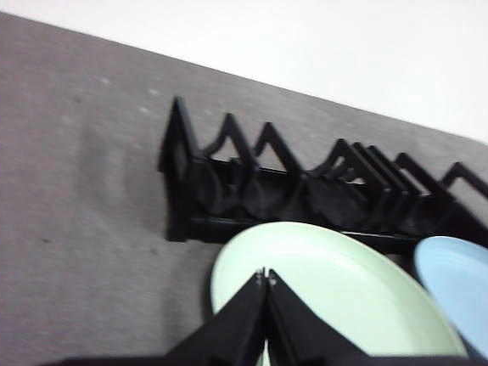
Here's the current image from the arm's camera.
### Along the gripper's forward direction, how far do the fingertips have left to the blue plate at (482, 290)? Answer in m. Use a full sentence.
The blue plate at (482, 290) lies ahead of the gripper tips, along the gripper axis, by 0.264 m.

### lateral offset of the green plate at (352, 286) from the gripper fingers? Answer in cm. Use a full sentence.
The TCP must translate sideways to align with the green plate at (352, 286), by 7.7 cm to the right.

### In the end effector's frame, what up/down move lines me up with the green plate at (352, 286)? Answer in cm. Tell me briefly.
It's 12.0 cm down.

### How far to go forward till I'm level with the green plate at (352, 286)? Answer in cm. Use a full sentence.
Along where the gripper points, the separation between its tips and the green plate at (352, 286) is 19.4 cm.

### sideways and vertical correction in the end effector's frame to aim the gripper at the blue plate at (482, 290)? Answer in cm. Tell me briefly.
Shift 23.9 cm to the right and 16.9 cm down.

